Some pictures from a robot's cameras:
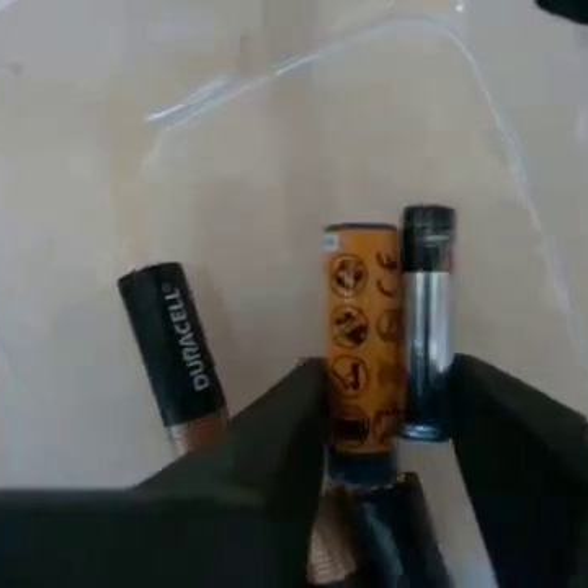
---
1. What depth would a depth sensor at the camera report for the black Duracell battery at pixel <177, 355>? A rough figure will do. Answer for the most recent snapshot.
about 4 inches
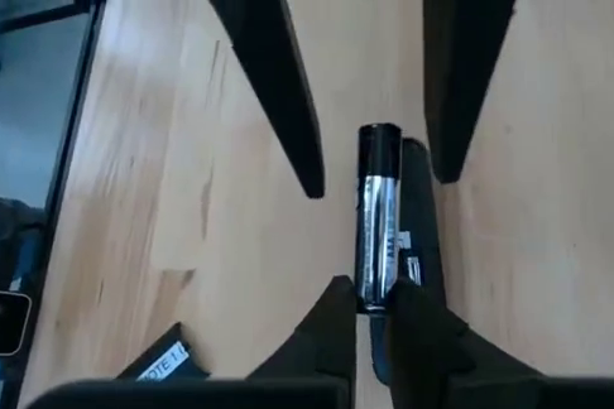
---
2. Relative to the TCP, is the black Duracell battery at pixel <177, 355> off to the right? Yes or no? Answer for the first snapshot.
no
